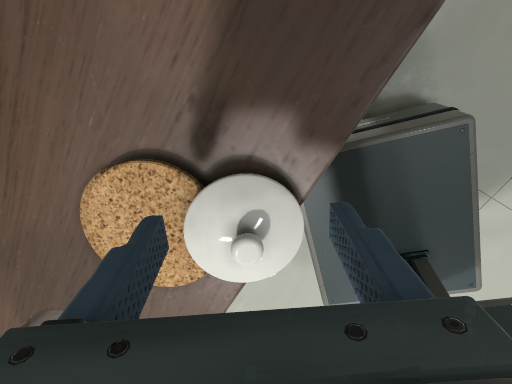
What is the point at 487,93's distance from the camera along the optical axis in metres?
0.888

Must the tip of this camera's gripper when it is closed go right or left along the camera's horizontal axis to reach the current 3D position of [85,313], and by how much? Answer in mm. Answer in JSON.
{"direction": "left", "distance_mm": 47}

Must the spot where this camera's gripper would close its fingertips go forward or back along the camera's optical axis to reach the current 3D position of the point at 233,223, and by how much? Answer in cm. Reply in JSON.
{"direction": "forward", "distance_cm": 2.8}

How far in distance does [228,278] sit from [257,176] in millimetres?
74

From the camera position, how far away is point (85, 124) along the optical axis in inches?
8.24

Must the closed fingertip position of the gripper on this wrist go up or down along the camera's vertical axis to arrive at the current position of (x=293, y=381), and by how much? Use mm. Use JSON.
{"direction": "down", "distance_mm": 17}

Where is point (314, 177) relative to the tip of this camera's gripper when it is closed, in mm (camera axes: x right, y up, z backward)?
(42, 27, -37)

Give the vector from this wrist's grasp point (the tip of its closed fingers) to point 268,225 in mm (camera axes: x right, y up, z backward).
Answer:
(12, -3, -32)

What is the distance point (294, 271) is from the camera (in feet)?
3.981

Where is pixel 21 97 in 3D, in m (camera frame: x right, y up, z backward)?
(-0.156, 0.063, -0.208)

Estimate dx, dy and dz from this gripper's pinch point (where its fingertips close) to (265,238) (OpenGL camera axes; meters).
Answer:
(0.010, -0.012, -0.034)

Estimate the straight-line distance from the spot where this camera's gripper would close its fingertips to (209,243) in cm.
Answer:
4.5

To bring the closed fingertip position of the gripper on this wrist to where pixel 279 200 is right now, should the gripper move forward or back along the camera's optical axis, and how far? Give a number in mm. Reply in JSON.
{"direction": "forward", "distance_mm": 31}

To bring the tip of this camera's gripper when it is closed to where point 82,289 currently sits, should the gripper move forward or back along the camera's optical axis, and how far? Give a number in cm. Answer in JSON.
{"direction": "back", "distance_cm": 5.6}

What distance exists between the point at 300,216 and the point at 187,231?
0.238 ft

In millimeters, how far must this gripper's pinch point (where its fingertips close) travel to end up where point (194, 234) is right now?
49

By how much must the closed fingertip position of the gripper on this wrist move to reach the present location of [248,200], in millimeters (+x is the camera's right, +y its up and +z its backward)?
(0, 12, -27)

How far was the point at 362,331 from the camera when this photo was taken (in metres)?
0.066

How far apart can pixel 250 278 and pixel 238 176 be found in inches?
2.87

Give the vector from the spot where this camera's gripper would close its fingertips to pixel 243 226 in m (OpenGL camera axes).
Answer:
(-0.003, -0.004, -0.029)
